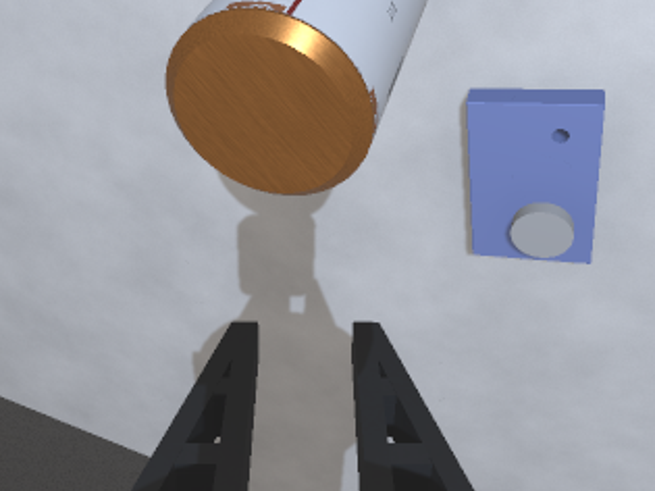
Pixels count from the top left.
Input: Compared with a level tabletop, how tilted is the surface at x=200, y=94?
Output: approximately 0°
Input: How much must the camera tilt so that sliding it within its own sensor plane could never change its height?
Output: approximately 46°
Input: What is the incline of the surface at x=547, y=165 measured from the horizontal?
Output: approximately 0°
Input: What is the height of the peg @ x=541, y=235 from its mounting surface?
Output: approximately 7 millimetres
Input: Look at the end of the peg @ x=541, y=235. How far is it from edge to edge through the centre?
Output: approximately 27 millimetres
